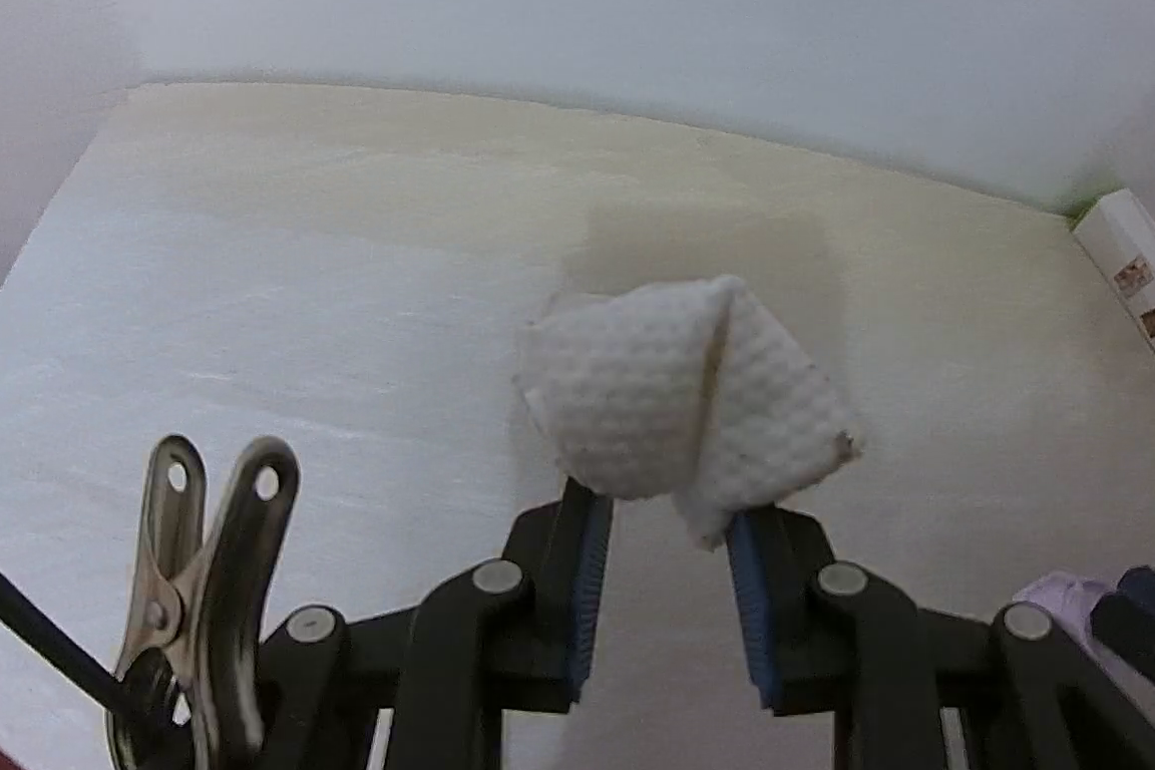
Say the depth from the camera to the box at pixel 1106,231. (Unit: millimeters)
Approx. 328 mm.
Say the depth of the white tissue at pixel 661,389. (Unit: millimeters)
Approx. 91 mm.
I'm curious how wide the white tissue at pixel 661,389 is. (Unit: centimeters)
Approx. 4.0 cm.
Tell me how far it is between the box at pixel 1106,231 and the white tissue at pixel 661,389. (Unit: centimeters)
Approx. 38.3 cm.
